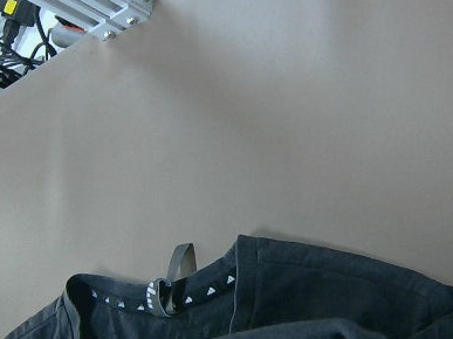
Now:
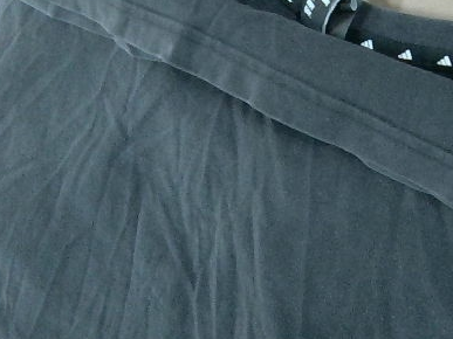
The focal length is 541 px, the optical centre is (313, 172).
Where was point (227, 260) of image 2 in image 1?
out of view
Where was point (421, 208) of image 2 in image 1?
out of view
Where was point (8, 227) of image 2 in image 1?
out of view
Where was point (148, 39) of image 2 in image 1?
out of view
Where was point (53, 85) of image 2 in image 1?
out of view
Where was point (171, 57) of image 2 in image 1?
out of view
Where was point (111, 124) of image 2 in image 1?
out of view
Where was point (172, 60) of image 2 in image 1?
out of view
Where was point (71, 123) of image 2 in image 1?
out of view
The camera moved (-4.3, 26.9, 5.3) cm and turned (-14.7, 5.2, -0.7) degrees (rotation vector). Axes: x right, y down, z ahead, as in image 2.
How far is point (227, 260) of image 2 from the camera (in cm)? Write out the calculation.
Same point in image 1: out of view, so can't triangulate
Depth ~ 29.6 cm
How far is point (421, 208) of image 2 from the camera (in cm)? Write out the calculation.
Same point in image 1: out of view, so can't triangulate
Depth ~ 25.5 cm
